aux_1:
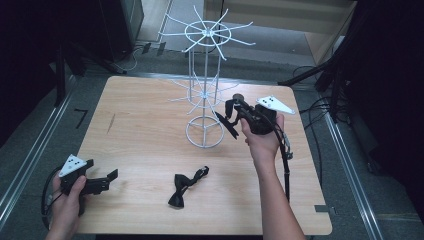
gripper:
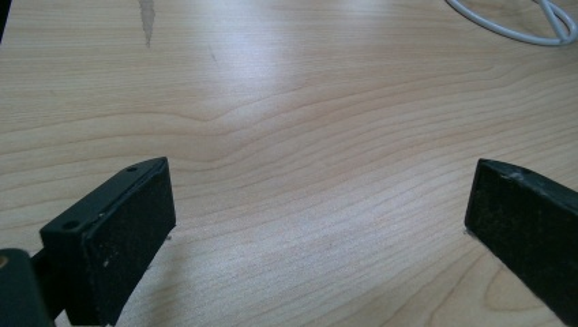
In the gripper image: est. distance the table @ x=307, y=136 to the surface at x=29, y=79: 5.5 inches
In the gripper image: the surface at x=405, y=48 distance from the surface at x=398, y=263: 6.6 inches
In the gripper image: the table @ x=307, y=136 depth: 6.0 inches
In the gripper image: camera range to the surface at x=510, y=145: 6.9 inches
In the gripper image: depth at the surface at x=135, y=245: 2.8 inches
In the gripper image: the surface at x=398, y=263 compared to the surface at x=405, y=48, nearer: the surface at x=398, y=263
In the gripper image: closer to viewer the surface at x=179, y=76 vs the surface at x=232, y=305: the surface at x=232, y=305
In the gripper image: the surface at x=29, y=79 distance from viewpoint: 5.6 inches
